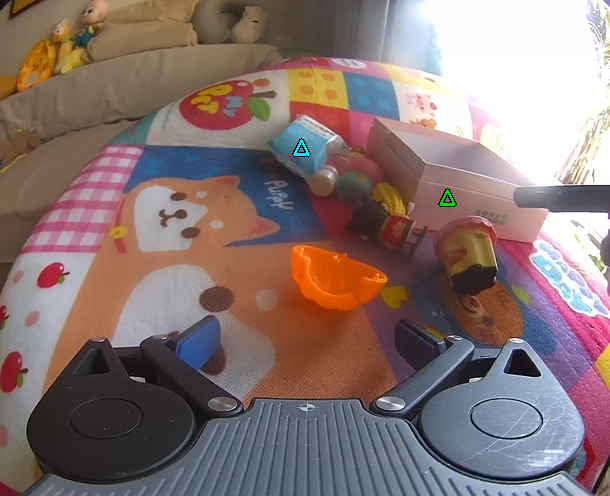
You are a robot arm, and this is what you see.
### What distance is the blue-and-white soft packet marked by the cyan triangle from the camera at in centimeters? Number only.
31.5

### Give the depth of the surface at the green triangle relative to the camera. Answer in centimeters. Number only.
24.6

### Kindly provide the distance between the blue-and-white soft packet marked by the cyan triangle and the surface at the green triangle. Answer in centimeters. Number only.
17.0

